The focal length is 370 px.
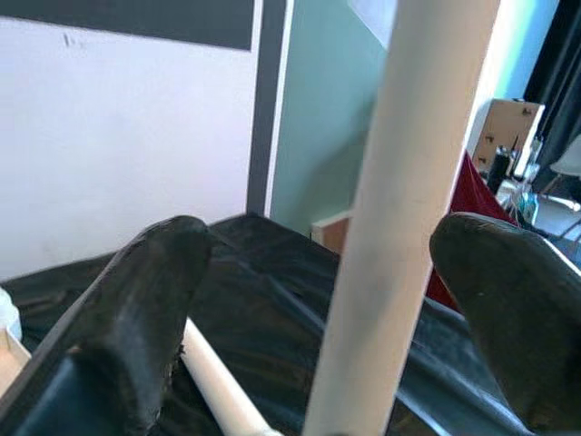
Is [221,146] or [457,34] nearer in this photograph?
[457,34]

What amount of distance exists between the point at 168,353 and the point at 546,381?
6.9 centimetres

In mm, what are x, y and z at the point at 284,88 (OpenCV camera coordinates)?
(-19, -353, 1000)

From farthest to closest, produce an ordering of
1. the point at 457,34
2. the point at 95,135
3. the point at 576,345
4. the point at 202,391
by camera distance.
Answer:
the point at 95,135 > the point at 202,391 > the point at 457,34 > the point at 576,345

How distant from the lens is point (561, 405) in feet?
0.200

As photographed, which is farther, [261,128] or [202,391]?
[261,128]

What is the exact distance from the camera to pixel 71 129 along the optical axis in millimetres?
621

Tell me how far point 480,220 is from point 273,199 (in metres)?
1.059

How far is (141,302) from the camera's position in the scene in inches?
2.50

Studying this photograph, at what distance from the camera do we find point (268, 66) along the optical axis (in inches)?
36.22

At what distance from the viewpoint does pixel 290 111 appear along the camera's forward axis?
1.057 meters

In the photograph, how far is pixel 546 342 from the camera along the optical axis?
2.50 inches

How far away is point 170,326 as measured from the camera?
7.2 centimetres

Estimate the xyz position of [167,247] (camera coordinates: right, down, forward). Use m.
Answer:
(-0.025, 0.006, 0.075)

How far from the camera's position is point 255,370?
47.7 cm

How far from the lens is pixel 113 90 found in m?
0.650

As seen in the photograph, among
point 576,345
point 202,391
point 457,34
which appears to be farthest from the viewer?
point 202,391

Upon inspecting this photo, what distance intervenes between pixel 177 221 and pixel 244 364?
445 mm

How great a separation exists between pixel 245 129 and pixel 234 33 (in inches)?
8.86

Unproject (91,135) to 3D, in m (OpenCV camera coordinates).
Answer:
(-0.358, -0.146, 0.651)

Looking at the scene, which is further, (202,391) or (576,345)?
(202,391)

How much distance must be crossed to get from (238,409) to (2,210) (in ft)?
1.682

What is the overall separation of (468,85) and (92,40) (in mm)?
675
